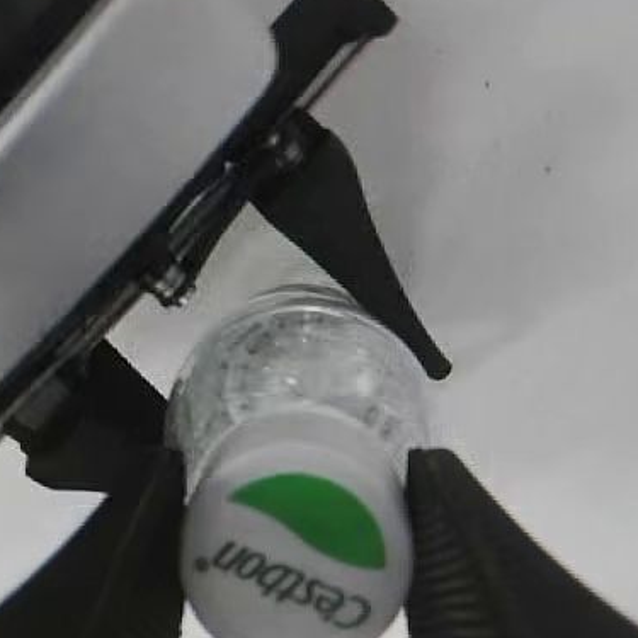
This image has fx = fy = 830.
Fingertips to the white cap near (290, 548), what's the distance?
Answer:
1.1 centimeters.
